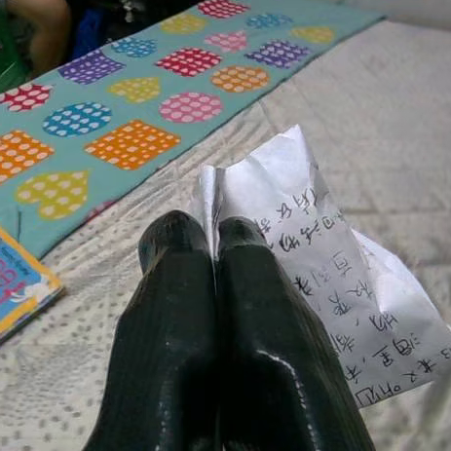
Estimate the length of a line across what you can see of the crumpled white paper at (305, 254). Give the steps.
Real span ≈ 7.6 cm
Edge pixels: (234, 164), (412, 388)
Span in pixels = √((412 − 234)² + (388 − 164)²) = 286 px
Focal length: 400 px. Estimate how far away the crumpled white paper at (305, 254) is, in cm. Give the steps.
Distance = focal length × real span / span in pixels = 400 × 7.6 / 286 = 10.6 cm
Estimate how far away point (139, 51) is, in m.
1.00
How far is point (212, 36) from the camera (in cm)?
103.5
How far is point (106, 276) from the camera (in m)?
0.50
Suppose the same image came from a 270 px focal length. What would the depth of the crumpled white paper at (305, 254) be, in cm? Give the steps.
Distance = focal length × real span / span in pixels = 270 × 7.6 / 286 = 7.2 cm
